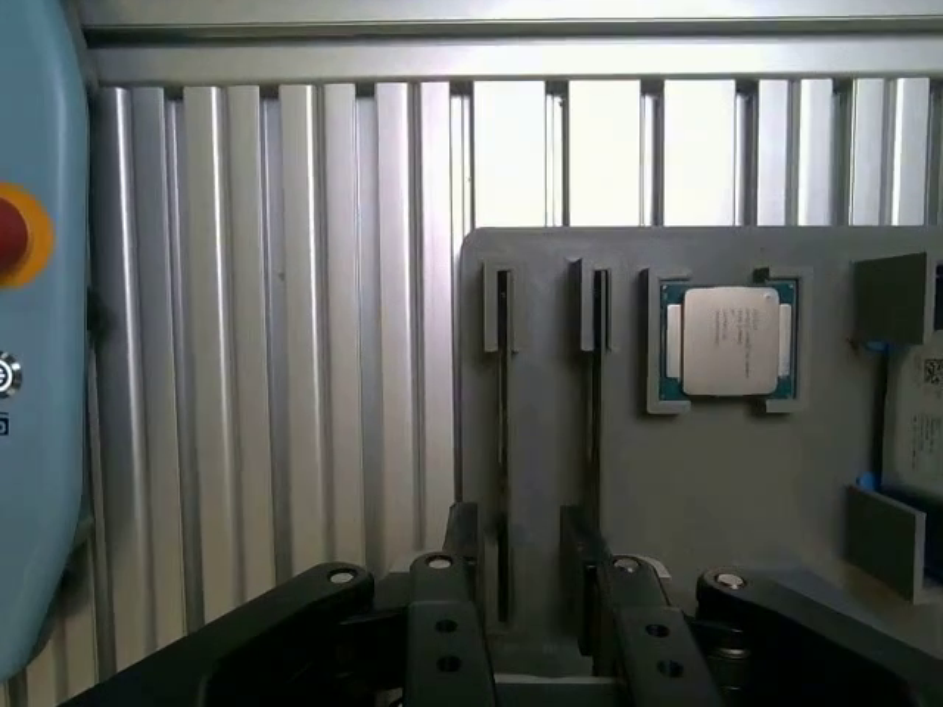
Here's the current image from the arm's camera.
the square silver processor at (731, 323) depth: 22.3cm
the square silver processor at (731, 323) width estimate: 3.7cm
